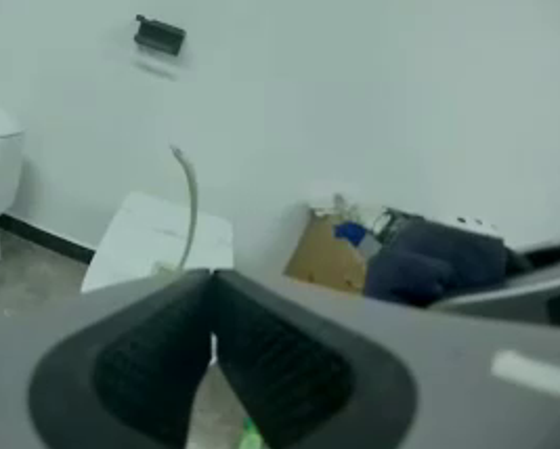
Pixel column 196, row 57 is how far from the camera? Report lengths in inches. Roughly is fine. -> 39
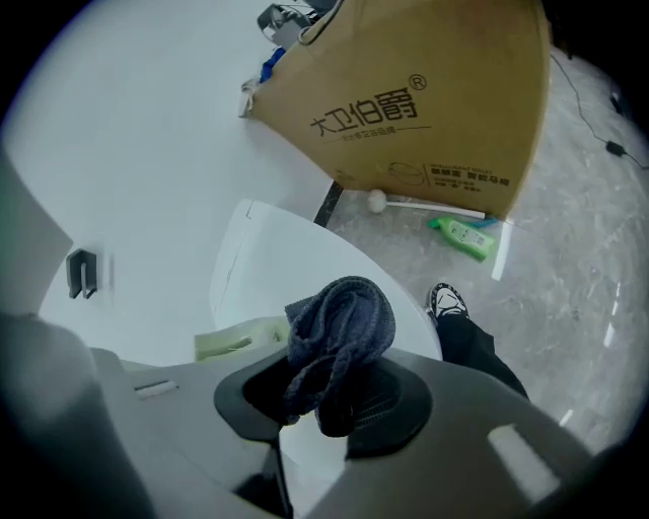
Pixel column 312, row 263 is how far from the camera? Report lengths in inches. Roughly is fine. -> 8
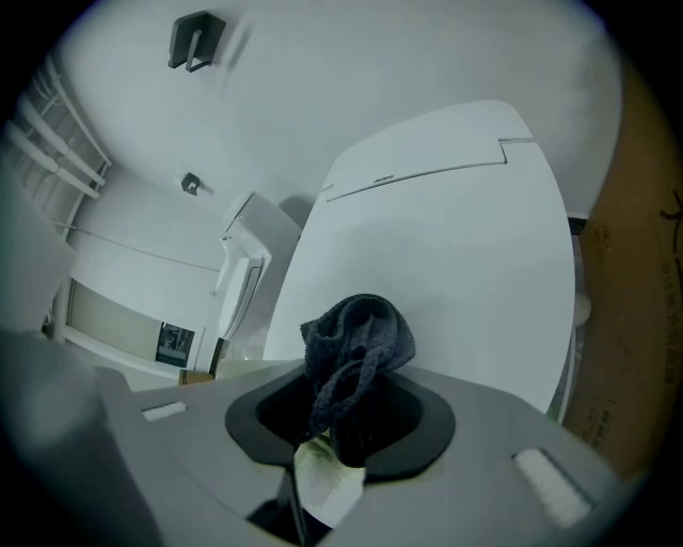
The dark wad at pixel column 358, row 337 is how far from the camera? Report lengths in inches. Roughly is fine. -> 4
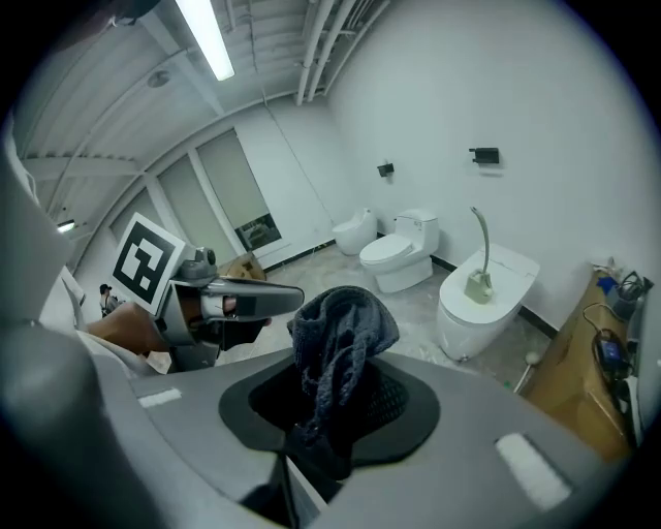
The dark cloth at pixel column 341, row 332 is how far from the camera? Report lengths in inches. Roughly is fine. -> 3
